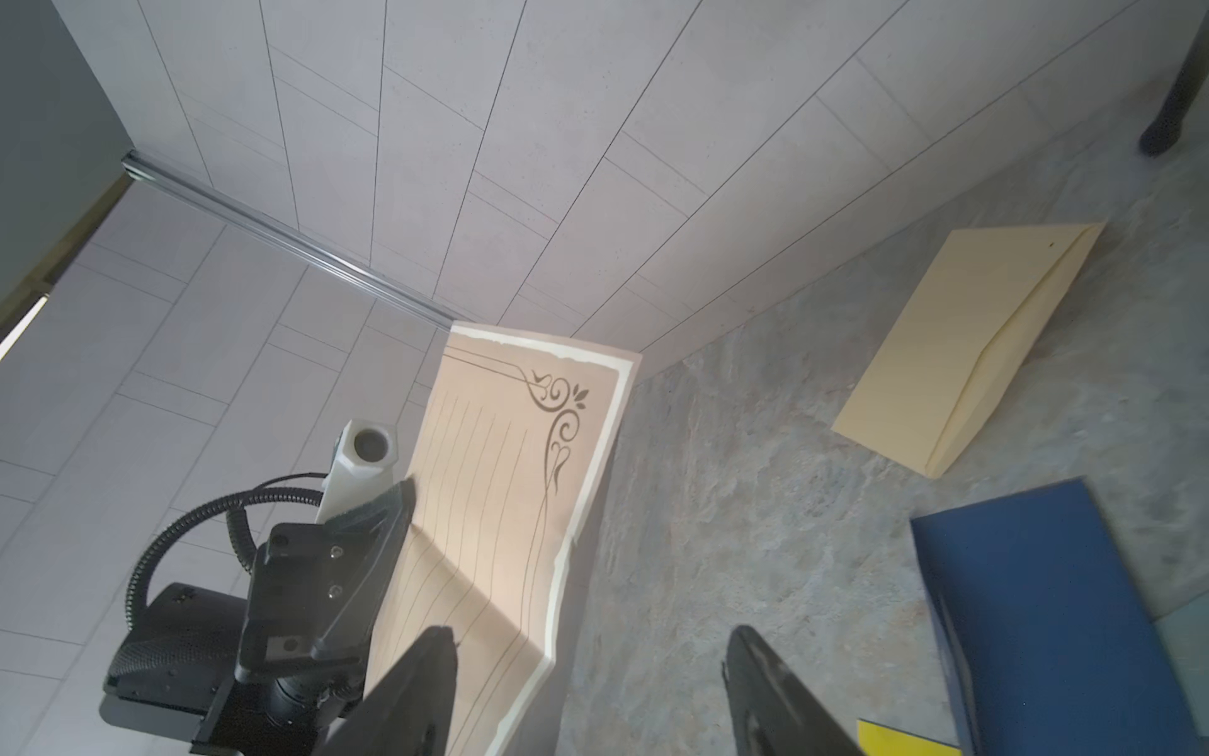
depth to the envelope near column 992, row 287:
39 centimetres.
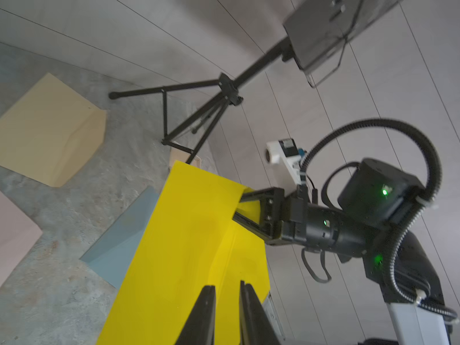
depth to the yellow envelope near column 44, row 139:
37 centimetres.
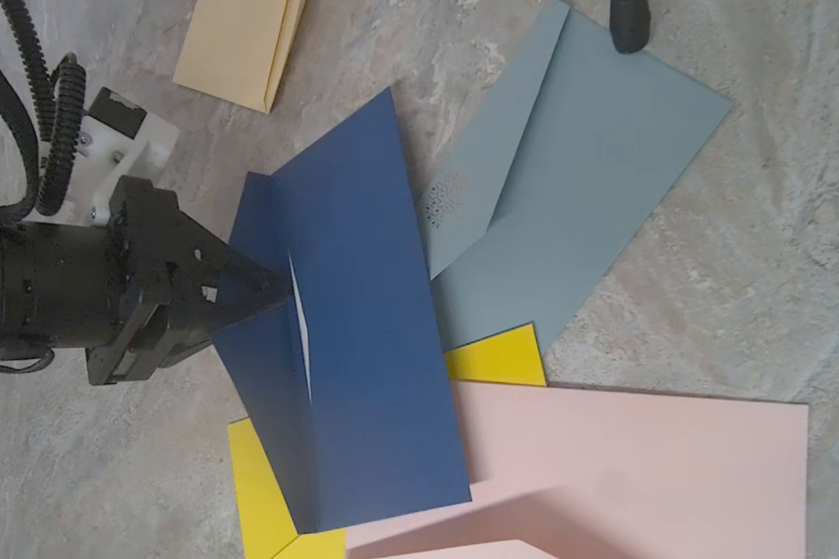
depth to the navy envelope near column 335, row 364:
35 centimetres.
